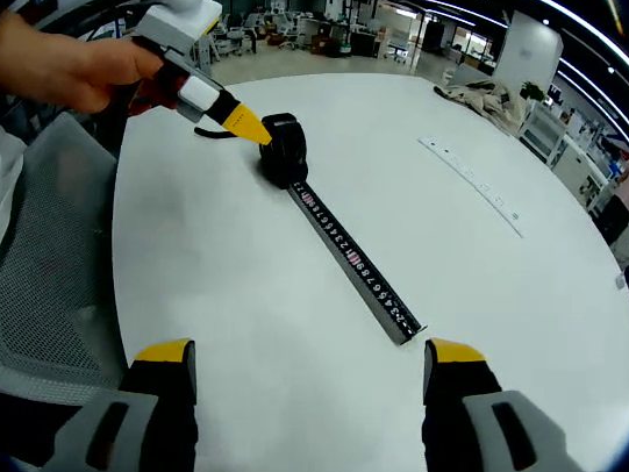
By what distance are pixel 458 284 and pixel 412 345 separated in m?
0.104

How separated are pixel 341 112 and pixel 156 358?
0.547 meters

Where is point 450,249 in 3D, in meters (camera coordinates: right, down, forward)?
(0.181, 0.019, 0.292)

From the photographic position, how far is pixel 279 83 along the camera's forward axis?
59.9 cm

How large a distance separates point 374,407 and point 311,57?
15.048ft

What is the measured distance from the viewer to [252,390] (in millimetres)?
178

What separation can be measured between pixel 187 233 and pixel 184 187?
87mm

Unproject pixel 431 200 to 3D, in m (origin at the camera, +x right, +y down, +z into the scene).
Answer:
(0.181, -0.054, 0.347)

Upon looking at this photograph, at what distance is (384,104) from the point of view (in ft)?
1.864

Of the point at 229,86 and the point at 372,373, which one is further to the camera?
the point at 229,86

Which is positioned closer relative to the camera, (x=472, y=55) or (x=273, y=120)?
(x=273, y=120)

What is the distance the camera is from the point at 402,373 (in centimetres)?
19.7

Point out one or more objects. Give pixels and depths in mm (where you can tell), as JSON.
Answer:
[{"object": "mesh chair", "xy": [38, 279]}, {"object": "case", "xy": [283, 150], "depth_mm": 284}]

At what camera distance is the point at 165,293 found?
0.219 metres

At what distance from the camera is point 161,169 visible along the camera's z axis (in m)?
0.334

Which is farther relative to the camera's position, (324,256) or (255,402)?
(324,256)

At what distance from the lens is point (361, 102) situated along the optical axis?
55.0cm

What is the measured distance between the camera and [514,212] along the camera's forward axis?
364 mm
